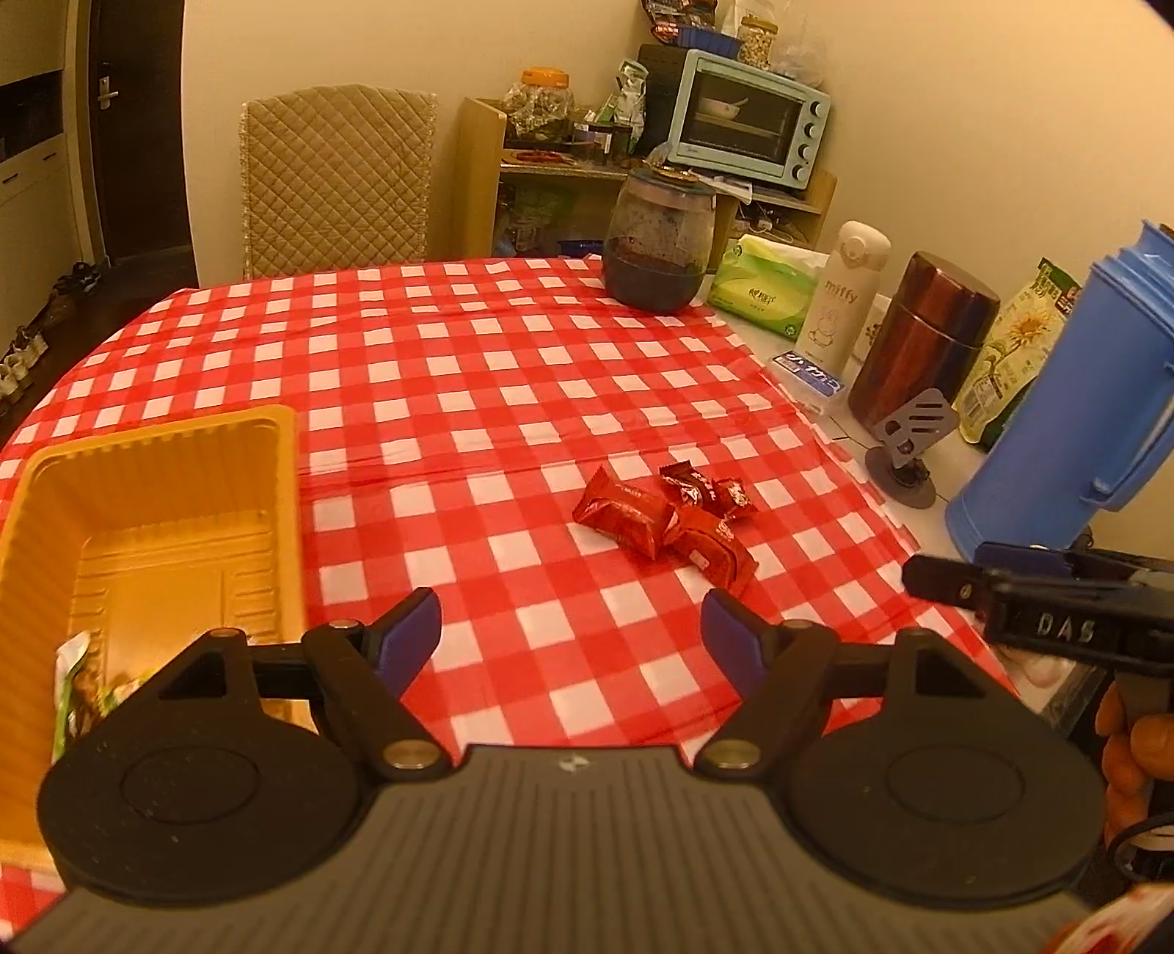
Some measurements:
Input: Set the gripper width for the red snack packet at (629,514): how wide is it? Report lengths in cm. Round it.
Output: I'd put it at 4 centimeters.
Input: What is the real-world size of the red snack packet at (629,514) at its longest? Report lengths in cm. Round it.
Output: Roughly 6 centimeters.
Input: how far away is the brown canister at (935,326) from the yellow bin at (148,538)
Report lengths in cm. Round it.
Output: Roughly 70 centimeters in a straight line.
